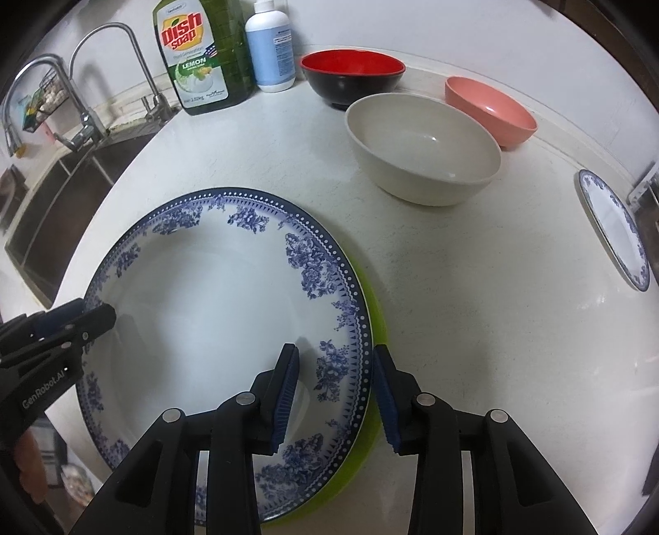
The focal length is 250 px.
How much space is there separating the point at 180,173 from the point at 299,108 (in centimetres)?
16.0

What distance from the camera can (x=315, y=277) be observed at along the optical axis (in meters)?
0.14

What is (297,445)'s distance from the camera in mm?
99

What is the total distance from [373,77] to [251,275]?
0.21 meters

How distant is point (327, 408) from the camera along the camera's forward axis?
0.10 meters

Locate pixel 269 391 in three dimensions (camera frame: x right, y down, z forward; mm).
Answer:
(-22, 38, 81)

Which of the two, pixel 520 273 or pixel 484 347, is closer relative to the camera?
pixel 484 347

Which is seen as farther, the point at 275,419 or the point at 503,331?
the point at 503,331

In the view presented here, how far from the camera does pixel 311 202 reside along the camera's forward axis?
0.19 m

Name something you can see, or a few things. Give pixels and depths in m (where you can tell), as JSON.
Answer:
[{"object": "lime-green plate", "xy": [372, 316]}, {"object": "cream bowl", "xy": [424, 149], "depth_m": 0.205}, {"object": "smaller blue-rimmed plate", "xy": [613, 230]}, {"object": "pink bowl", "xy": [490, 110]}]

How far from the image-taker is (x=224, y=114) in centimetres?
26.3

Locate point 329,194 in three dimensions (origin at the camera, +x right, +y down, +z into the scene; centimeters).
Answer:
(-0.3, -7.0, 19.3)

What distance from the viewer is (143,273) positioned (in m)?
0.15

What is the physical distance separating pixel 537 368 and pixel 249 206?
0.768 feet

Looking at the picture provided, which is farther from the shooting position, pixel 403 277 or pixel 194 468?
pixel 403 277

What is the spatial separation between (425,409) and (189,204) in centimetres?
18.6

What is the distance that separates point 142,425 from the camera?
0.11m

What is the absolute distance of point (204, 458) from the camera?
0.325 ft
